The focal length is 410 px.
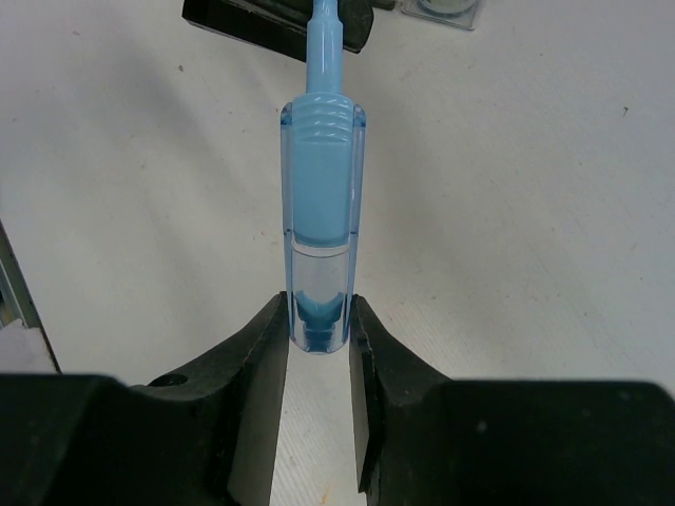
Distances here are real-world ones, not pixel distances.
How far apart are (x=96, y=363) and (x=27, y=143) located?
8.67 inches

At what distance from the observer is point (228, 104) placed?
1.253 feet

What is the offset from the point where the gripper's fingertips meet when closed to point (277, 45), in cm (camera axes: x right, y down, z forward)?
(-2.4, -12.6, 6.1)

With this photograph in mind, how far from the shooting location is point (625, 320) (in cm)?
32.2

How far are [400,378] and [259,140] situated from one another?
333 mm

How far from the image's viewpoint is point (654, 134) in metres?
0.354

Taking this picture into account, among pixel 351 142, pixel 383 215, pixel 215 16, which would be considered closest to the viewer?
pixel 351 142

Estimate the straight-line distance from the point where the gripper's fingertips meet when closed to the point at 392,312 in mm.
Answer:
192

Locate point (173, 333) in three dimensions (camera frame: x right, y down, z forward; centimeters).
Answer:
(-13.5, 6.1, 33.8)

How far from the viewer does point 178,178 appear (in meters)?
0.368

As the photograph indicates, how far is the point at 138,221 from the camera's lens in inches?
14.20

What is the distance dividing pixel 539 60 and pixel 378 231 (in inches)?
8.72

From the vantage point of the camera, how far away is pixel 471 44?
0.383m

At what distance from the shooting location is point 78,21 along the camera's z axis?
41.2 cm

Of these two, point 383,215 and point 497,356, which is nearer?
point 497,356

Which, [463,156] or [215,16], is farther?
[463,156]

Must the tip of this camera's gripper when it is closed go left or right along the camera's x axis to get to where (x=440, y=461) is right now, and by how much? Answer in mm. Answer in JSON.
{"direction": "right", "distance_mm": 16}

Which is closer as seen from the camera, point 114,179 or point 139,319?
point 139,319

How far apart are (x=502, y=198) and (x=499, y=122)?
0.072m

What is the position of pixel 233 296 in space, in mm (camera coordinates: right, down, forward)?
(-86, 31, 342)

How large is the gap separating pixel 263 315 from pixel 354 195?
0.047 metres

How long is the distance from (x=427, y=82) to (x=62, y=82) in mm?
350

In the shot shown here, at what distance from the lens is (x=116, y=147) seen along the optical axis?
378 mm

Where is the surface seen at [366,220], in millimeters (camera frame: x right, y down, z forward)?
(24, -33, 351)

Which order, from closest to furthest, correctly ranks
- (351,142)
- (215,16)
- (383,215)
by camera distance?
(351,142), (215,16), (383,215)

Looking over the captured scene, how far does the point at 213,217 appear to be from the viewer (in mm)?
358

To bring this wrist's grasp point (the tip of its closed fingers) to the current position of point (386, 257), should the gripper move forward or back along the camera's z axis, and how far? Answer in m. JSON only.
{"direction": "forward", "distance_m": 0.194}
